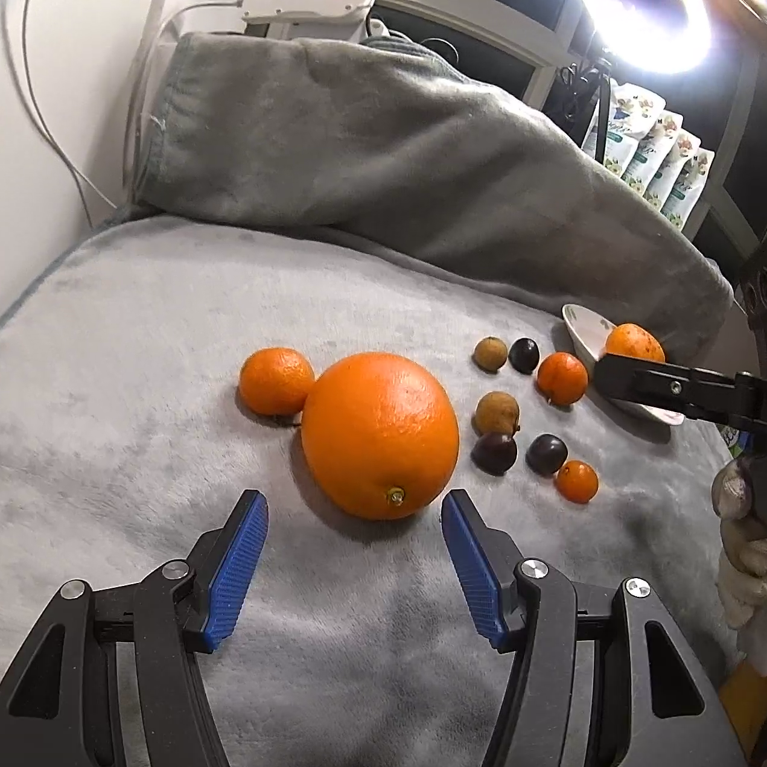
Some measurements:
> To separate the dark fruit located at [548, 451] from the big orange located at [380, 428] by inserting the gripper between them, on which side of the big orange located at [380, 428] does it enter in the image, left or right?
Right
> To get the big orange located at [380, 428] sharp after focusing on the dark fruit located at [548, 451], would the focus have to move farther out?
No
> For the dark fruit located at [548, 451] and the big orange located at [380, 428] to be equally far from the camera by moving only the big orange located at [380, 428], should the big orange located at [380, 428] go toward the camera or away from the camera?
Away from the camera
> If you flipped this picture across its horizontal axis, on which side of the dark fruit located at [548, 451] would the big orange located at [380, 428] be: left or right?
Left
